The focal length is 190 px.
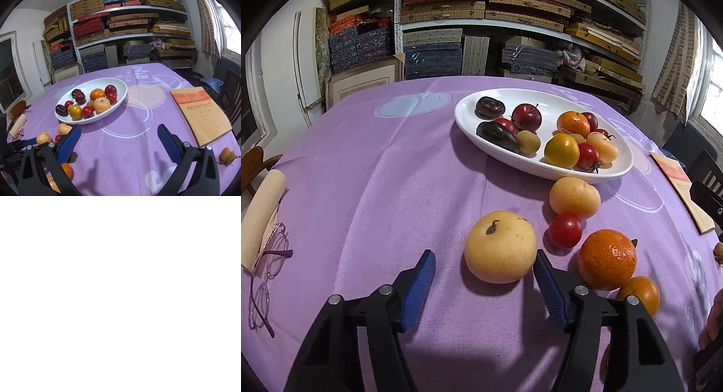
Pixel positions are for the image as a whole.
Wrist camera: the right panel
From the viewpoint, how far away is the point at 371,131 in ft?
0.85

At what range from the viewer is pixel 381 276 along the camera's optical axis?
114mm

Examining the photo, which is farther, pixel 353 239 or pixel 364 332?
pixel 353 239

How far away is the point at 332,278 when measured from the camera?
0.342 feet

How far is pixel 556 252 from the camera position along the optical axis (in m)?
0.14

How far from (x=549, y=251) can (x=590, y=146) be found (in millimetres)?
130

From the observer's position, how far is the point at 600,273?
93 millimetres

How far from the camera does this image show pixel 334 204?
0.510ft

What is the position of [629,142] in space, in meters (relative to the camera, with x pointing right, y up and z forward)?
(0.327, 0.123, 0.314)

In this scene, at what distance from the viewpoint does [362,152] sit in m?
0.22

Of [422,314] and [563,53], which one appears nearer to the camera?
[422,314]

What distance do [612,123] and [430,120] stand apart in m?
0.44

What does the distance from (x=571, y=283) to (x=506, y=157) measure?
117 mm

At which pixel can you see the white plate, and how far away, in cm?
[548,171], 15.4 cm

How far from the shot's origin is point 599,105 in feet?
1.62

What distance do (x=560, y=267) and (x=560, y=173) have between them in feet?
0.25

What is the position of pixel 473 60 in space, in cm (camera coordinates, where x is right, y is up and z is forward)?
(-5.5, 92.5, 104.3)

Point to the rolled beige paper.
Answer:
(261, 216)
